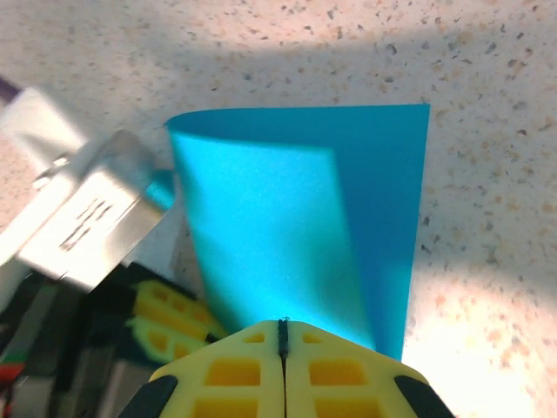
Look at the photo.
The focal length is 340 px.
In this picture, how far from the camera is the spot at 148,353?
4.9 inches or so.
which is nearer, the spot at 476,345 or the spot at 33,195
That would be the spot at 476,345.
Can you tell me whether the spot at 132,19 or the spot at 531,189 is closer to the camera?
The spot at 531,189 is closest.
Give me the depth of the spot at 60,164.
Roughly 3.9 inches.
What's the depth of the spot at 385,160 in this frame?
4.7 inches or so.
Checking: how far is the spot at 148,353 from the spot at 132,19?
Somewhere around 6.9 inches.
How far does the spot at 60,164 sit from the spot at 33,195?
I get 8.3 inches.
